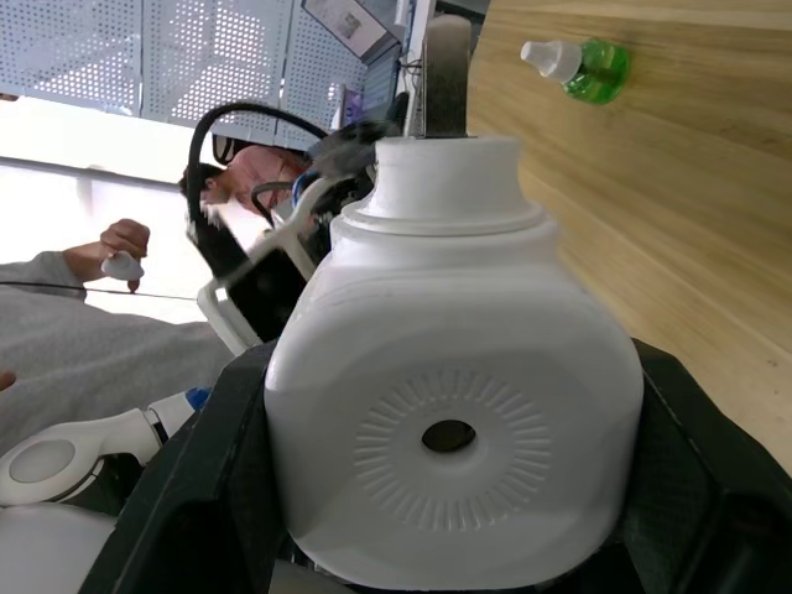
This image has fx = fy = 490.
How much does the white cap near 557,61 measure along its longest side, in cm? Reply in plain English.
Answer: It measures roughly 3.8 centimetres.
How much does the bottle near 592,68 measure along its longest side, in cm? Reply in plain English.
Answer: It measures roughly 8.1 centimetres.
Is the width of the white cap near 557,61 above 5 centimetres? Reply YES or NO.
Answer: NO
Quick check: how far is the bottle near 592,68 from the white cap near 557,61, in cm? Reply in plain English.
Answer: Estimated: 2.7 centimetres.
